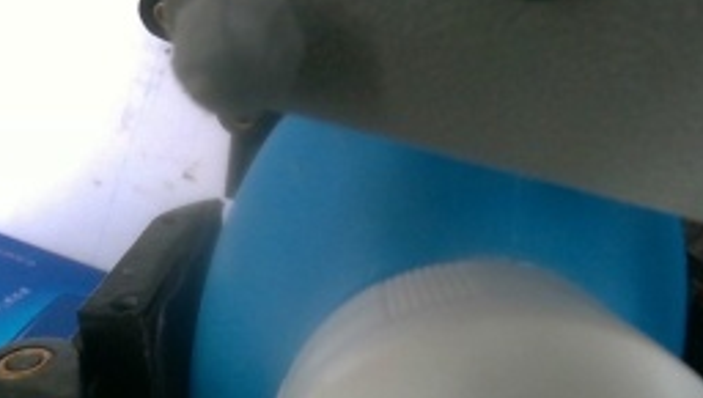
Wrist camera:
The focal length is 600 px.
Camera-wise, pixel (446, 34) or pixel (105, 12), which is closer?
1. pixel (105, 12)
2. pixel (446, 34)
2
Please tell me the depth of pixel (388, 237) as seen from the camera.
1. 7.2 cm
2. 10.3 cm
1
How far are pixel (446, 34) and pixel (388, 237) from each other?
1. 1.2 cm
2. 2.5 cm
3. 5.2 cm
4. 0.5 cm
2
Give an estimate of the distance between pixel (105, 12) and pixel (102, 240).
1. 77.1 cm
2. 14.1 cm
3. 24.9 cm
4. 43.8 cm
2
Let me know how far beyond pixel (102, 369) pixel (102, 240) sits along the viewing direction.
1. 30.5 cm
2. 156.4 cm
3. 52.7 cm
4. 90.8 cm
1
